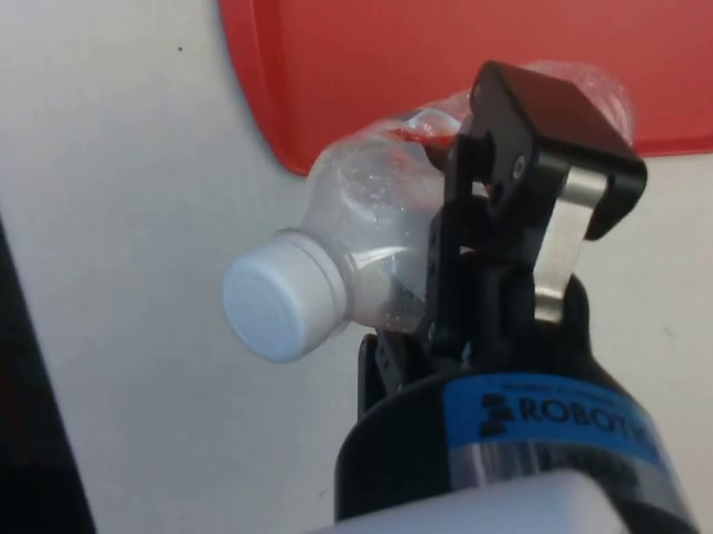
Q1. Can you tell me which is farther away, the tray near (368, 67) or the spot at pixel (29, 277)? Write N/A for anything that's not in the picture.
A1. The spot at pixel (29, 277).

Q2. Where along the depth axis is the spot at pixel (136, 490), counting from the camera?
A2. 645 millimetres.

